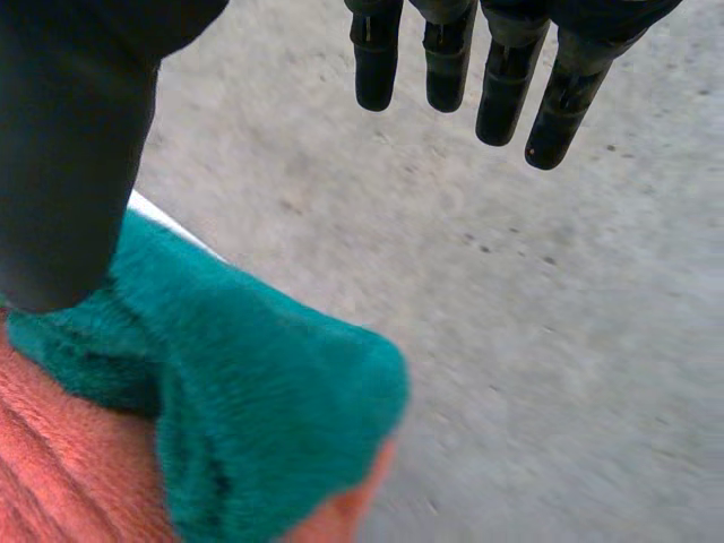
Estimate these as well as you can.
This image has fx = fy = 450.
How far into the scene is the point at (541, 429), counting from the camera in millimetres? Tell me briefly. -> Its depth is about 537 millimeters.
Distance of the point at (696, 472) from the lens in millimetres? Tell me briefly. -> I'd say 510 millimeters.
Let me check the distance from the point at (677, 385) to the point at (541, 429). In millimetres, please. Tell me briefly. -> They're about 160 millimeters apart.
